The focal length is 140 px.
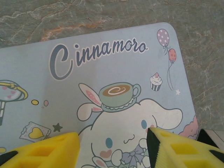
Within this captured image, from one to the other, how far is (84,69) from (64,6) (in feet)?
0.358

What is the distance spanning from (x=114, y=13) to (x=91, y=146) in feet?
0.576

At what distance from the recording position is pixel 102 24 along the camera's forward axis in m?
0.187

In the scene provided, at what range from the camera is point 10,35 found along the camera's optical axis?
0.142m

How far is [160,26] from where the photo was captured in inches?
4.73

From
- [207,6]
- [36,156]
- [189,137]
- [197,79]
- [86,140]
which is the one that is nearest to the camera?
[36,156]

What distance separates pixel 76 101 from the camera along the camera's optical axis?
10.2cm

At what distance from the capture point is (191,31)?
266 millimetres

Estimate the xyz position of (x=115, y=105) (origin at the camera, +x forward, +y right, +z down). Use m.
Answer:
(0.111, 0.004, 0.017)

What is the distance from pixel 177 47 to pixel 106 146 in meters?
0.113

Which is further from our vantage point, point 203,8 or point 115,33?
point 203,8

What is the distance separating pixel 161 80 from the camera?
0.418 ft

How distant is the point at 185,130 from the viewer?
0.140 metres

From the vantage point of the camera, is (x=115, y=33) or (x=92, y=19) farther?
(x=92, y=19)

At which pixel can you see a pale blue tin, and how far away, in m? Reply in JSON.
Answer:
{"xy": [115, 63], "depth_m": 0.114}

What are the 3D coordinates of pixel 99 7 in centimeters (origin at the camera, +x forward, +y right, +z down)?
(18.6, -1.5, -10.5)

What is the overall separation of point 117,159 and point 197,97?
0.230 metres

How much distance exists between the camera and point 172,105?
133 mm
